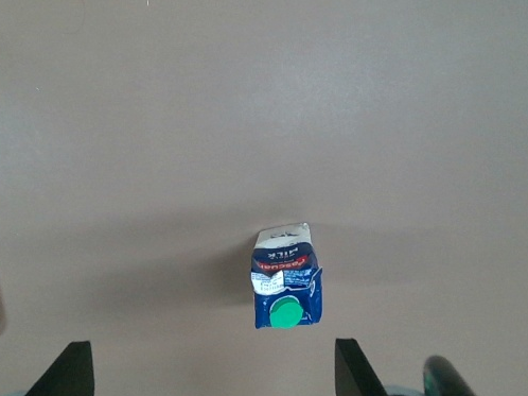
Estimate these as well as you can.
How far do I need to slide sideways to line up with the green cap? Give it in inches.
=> 2.3 in right
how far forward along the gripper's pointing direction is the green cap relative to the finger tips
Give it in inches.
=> 9.3 in
